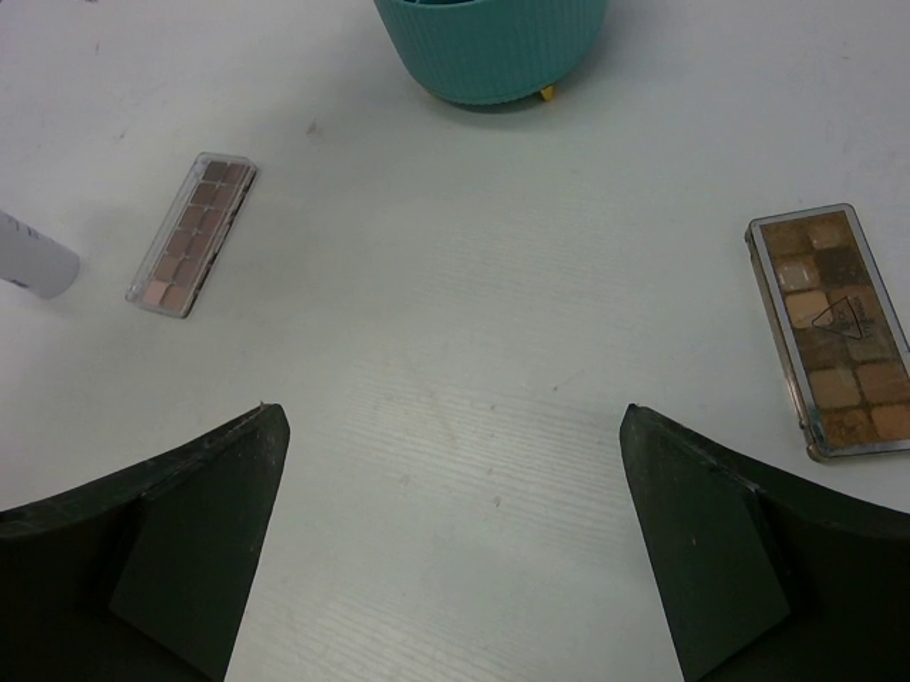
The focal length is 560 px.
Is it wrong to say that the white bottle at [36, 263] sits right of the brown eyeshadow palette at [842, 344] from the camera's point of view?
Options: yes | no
yes
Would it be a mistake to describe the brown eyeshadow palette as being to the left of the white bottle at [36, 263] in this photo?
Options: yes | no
yes
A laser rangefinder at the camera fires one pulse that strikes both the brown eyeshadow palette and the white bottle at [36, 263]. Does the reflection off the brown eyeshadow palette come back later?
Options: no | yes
no
